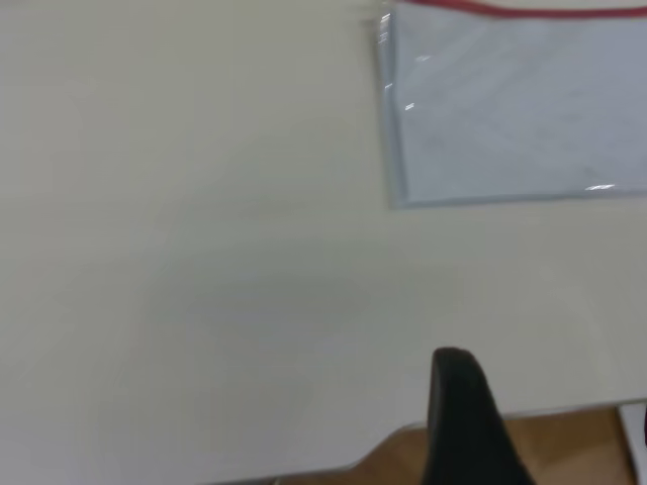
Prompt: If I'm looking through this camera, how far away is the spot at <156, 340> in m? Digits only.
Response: 0.486

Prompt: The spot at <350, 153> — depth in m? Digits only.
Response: 0.581

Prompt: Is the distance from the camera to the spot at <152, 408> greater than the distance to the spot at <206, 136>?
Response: Nope.

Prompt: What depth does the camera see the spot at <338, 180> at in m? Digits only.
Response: 0.567

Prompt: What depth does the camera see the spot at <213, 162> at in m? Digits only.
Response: 0.565

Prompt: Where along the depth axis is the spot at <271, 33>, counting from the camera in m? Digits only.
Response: 0.639

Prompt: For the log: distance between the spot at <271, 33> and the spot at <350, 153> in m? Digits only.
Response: 0.164

